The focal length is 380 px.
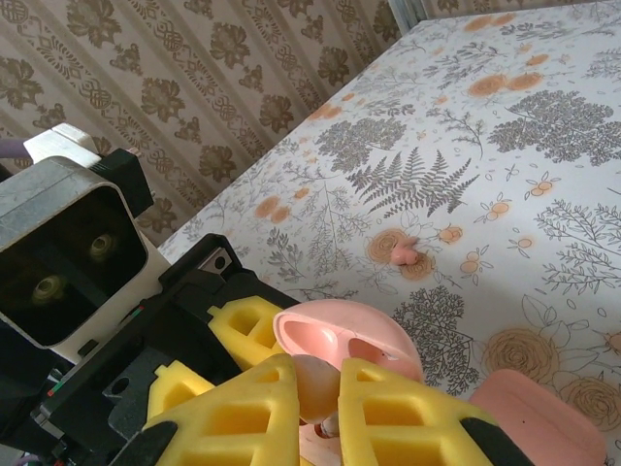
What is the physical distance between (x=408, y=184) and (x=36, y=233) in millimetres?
344

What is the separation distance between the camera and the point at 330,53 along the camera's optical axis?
699 mm

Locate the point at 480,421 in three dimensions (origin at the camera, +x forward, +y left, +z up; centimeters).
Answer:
(6.2, -2.8, -3.1)

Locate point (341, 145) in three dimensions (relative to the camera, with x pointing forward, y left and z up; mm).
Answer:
(521, -38, 120)

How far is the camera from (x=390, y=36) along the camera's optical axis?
2.423 feet

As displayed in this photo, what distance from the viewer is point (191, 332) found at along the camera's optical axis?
0.505 feet

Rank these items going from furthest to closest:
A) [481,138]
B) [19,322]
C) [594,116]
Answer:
1. [481,138]
2. [594,116]
3. [19,322]

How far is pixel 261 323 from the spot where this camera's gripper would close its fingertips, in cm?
4.6

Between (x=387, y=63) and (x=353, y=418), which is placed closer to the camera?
(x=353, y=418)

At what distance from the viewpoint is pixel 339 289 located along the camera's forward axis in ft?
1.12

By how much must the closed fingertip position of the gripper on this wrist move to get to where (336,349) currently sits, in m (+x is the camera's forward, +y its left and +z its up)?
(0.014, -0.005, 0.002)

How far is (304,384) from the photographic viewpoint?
0.08 m

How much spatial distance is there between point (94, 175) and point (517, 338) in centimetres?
24.3

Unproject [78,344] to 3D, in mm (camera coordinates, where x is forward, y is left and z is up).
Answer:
(138, 87, -41)

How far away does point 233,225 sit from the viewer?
53.0 cm

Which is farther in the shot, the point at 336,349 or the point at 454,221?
the point at 454,221

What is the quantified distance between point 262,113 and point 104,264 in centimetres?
61.3

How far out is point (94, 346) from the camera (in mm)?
142

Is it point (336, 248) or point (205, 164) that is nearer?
point (336, 248)

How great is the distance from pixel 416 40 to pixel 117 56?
47.1 cm

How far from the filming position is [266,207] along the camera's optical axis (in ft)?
1.69

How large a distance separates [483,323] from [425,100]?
0.33m

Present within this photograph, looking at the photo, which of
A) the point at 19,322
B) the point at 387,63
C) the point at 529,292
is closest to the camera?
the point at 19,322

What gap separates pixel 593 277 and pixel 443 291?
94 millimetres

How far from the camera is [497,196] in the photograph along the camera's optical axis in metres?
0.32

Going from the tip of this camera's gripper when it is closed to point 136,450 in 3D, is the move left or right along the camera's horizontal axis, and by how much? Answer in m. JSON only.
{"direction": "left", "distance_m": 0.028}

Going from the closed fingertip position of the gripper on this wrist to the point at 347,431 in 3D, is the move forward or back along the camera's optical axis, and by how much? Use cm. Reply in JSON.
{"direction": "back", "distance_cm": 3.3}
